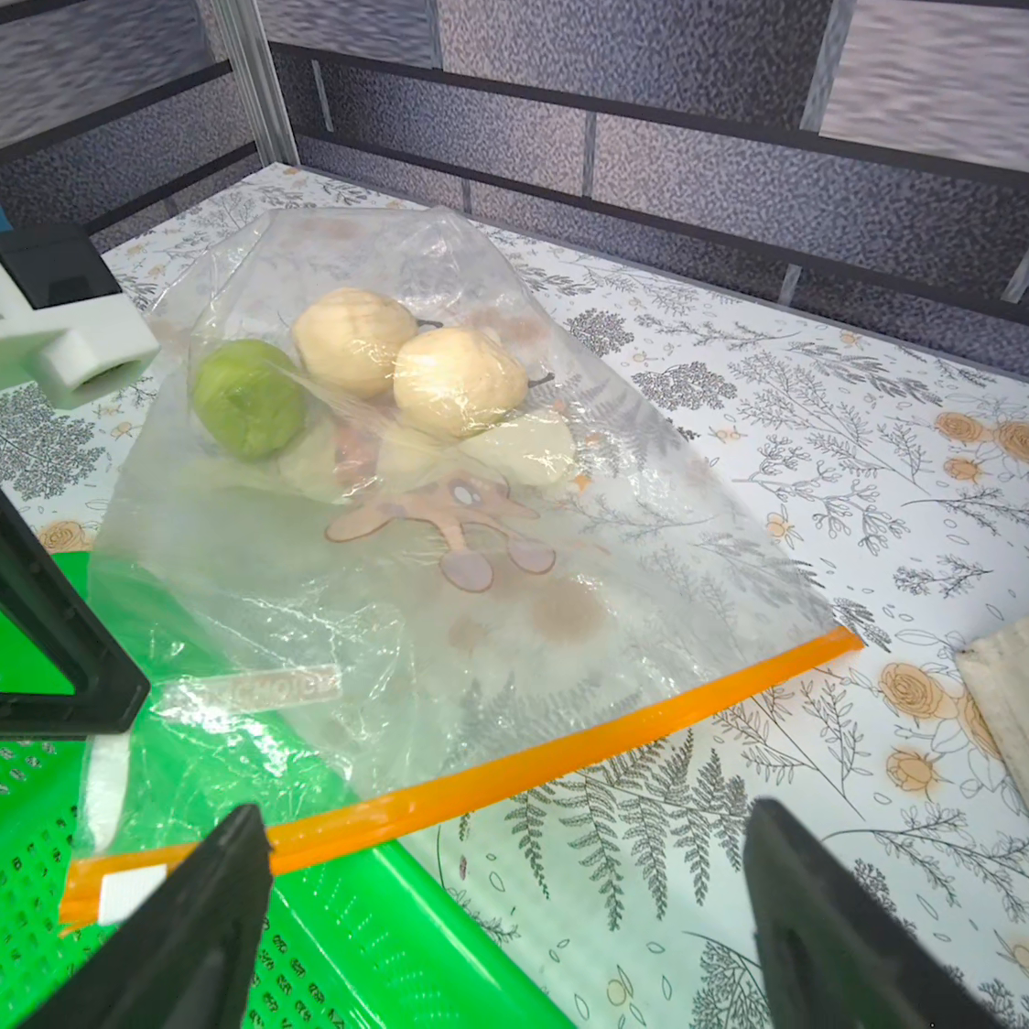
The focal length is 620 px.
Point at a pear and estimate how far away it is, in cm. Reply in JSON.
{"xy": [247, 395], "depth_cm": 38.3}
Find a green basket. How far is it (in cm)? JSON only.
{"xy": [400, 920], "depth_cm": 18.0}
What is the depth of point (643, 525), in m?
0.382
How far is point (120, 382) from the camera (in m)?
0.203
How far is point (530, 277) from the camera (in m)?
0.578
